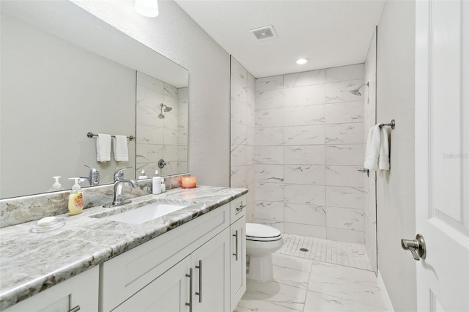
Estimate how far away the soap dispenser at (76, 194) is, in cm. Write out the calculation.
Opposite edges: (75, 177), (75, 215)
True size ≈ 17.6 cm
Size in pixels = 215 - 177 = 38 px
Focal length ≈ 220 px
Distance = focal length × true size / size in pixels = 220 × 17.6 / 38 = 101.9 cm
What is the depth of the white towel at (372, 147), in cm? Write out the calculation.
Opposite edges: (375, 125), (370, 170)
True size ≈ 34.3 cm
Size in pixels = √((375 - 370)² + (170 - 125)²) = 45 px
Distance = focal length × true size / size in pixels = 220 × 34.3 / 45 = 167.7 cm
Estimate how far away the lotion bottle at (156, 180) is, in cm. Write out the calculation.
Opposite edges: (156, 169), (156, 194)
True size ≈ 17.2 cm
Size in pixels = 194 - 169 = 25 px
Distance = focal length × true size / size in pixels = 220 × 17.2 / 25 = 151.4 cm
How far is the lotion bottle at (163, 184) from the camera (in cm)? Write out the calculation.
Opposite edges: (162, 177), (163, 192)
True size ≈ 11.1 cm
Size in pixels = √((163 - 162)² + (192 - 177)²) = 15 px
Distance = focal length × true size / size in pixels = 220 × 11.1 / 15 = 162.8 cm
